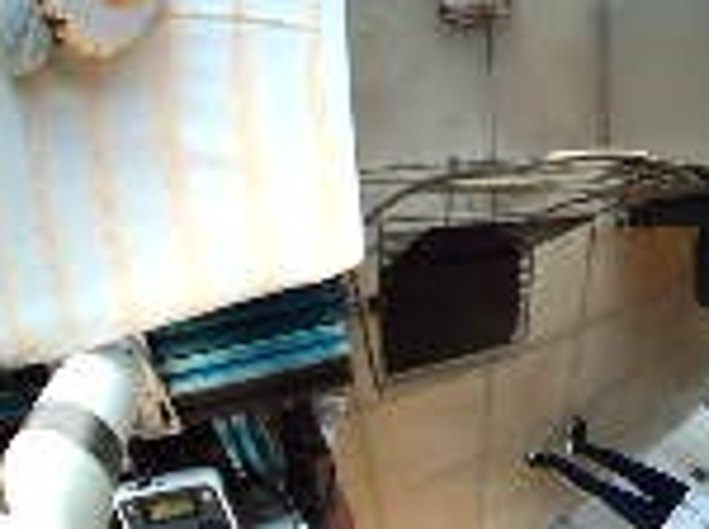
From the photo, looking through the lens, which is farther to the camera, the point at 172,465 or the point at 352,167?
the point at 172,465

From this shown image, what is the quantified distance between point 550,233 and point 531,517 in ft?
8.305

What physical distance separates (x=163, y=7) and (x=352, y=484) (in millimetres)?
1665

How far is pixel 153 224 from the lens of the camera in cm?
29.0

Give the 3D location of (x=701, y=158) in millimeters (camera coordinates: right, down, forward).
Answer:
(1250, -399, 880)

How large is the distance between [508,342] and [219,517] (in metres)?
0.715

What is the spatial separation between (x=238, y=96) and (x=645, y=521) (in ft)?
6.877

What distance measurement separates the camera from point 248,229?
0.313 metres

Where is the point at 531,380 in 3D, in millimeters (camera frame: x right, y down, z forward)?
(851, 582, 1568)

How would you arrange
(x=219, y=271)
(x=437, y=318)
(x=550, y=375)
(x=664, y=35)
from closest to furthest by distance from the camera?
(x=219, y=271)
(x=437, y=318)
(x=664, y=35)
(x=550, y=375)

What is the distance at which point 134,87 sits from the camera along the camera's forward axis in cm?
25.6

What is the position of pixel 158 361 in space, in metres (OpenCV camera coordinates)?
(-0.225, 0.108, 0.382)

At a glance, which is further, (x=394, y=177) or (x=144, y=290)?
(x=394, y=177)

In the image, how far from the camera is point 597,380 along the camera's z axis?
69.85 inches

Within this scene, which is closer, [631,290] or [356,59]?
[356,59]

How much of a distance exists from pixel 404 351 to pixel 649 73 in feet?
4.782

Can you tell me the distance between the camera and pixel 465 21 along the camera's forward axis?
3.133ft

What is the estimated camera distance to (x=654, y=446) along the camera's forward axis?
8.355 feet

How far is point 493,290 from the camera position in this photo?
0.761m

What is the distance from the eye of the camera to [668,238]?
1.647m

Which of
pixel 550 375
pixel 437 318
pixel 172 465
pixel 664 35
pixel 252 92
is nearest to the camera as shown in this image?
pixel 252 92

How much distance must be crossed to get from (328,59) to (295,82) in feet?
0.121

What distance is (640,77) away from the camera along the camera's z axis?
105.0 cm
